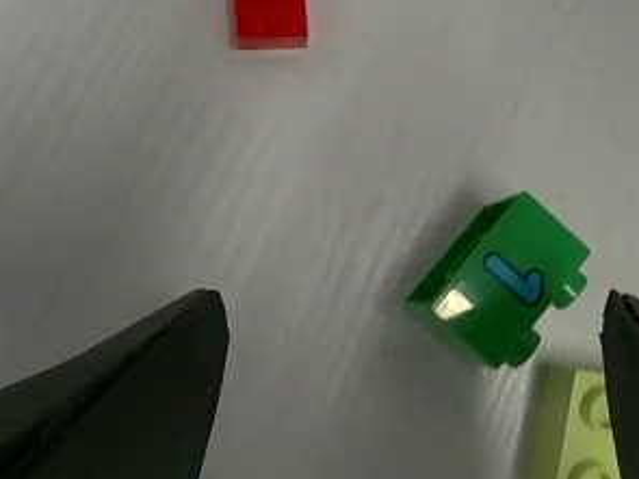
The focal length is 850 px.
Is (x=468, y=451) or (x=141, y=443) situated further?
(x=468, y=451)

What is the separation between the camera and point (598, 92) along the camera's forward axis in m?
0.200

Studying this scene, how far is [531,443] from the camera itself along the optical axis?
195 mm

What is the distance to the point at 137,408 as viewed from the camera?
4.47 inches

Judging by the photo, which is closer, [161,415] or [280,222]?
[161,415]

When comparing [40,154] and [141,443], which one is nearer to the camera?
[141,443]

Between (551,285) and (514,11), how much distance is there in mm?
72

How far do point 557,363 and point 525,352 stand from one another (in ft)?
0.102

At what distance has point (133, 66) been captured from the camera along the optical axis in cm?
19.5

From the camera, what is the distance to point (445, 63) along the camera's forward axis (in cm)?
19.9

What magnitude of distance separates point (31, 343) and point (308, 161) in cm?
7.0

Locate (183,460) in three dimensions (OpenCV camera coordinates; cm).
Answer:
(-2.0, 3.3, 13.3)

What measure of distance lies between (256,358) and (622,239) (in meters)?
0.091

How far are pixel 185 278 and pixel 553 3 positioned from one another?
10.9 cm

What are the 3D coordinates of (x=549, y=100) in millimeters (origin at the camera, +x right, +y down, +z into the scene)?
(56, -34, 200)

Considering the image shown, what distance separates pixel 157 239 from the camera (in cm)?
19.3

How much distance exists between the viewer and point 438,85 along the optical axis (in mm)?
198

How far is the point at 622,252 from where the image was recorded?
0.199 meters

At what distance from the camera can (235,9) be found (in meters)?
0.188

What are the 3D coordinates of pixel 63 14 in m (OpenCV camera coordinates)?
(-0.055, -0.050, 0.195)

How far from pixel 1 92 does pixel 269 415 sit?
0.298 feet
